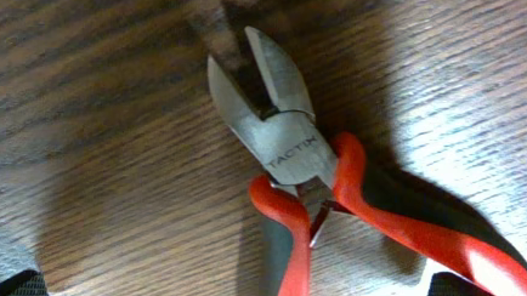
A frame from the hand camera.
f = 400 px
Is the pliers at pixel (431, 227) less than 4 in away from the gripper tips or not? yes
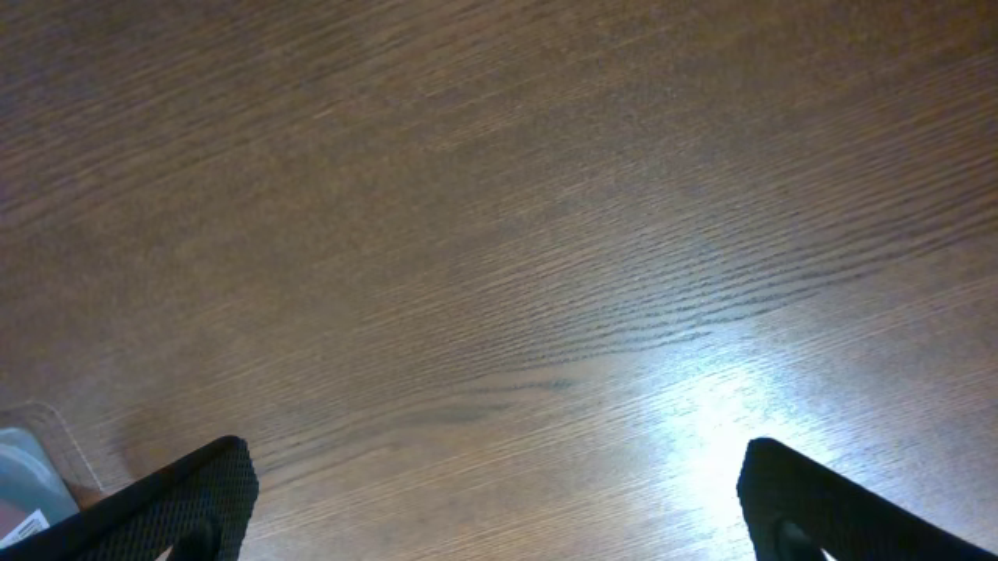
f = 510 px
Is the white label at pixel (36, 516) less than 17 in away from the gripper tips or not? yes
